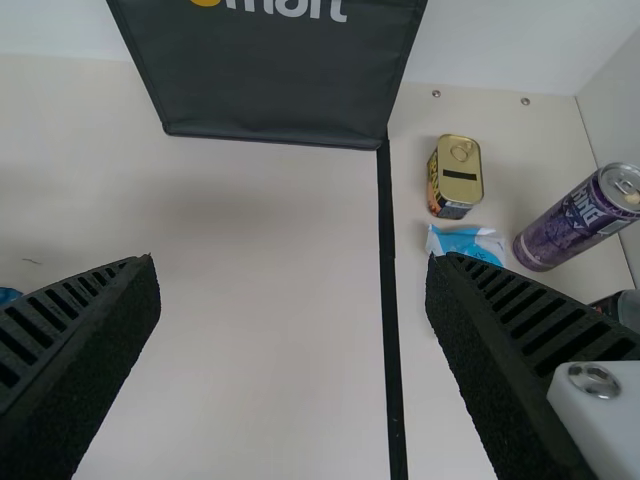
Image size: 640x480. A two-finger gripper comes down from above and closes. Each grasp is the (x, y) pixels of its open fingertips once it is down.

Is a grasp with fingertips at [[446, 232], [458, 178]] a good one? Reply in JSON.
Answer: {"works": false, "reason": "finger_hits_object"}

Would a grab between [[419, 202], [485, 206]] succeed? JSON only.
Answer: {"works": true}

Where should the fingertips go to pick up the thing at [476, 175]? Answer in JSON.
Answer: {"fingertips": [[417, 191], [485, 201]]}

